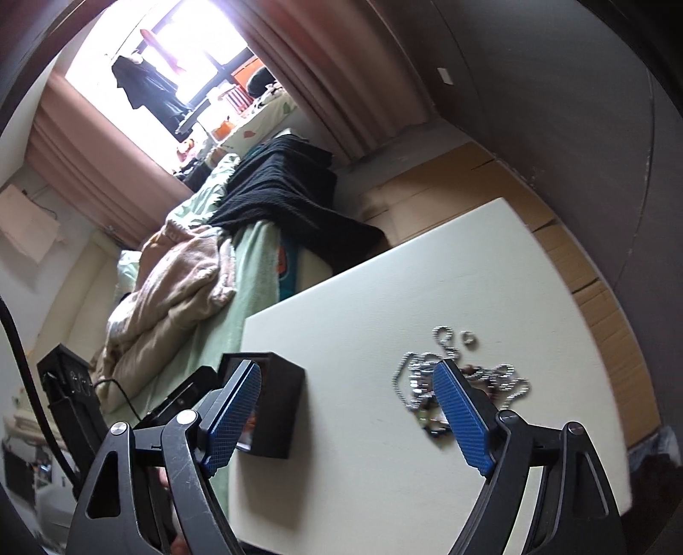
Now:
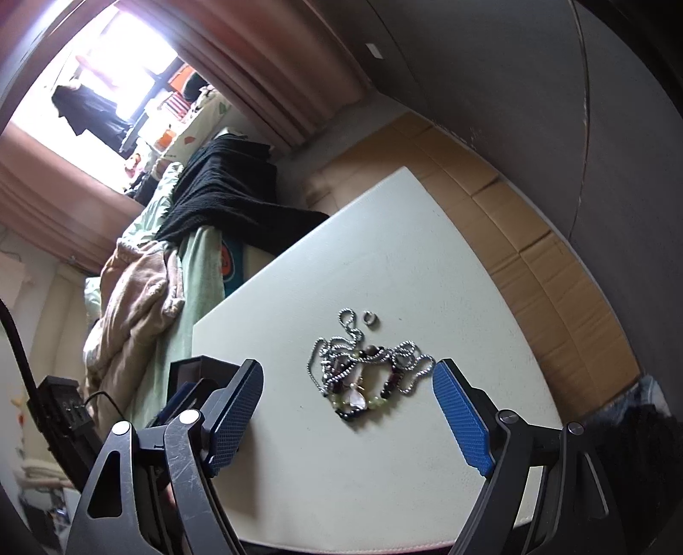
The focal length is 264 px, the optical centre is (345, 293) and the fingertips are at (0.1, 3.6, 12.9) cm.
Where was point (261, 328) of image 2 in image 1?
[338, 333]
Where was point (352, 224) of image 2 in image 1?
[449, 244]
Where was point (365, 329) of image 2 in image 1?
[463, 348]
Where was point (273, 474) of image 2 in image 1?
[331, 488]
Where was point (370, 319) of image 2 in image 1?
[468, 339]
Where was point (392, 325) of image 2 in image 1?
[491, 347]
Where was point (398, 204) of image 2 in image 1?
[496, 231]
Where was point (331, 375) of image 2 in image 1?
[425, 390]
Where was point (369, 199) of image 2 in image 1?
[465, 222]
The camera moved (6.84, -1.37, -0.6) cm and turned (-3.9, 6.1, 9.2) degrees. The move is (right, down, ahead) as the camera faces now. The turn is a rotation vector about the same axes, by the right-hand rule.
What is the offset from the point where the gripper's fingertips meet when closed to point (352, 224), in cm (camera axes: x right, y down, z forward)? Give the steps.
Match in image 1: (449, 244)
Lens distortion: too large to triangulate
Depth ≈ 29.0 cm
Right of the camera ≈ 0.8 cm
Down from the camera ≈ -7.8 cm
Offset = (right, down, depth) - fingertips = (0.8, -7.8, 29.0) - (0.1, 3.6, 12.9) = (0.7, -11.4, 16.1) cm
Between the fingers? no
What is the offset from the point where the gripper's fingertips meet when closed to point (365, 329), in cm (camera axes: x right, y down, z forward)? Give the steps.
Match in image 1: (463, 348)
Lens distortion: too large to triangulate
Depth ≈ 23.3 cm
Right of the camera = (x - centre x) · depth / focal length = (365 - 345) · 23.3 / 264 = 1.8 cm
Down from the camera = (y - centre y) · depth / focal length = (329 - 293) · 23.3 / 264 = 3.2 cm
Offset = (right, down, depth) - fingertips = (1.8, 3.2, 23.3) - (0.1, 3.6, 12.9) = (1.7, -0.4, 10.4) cm
Between the fingers? no
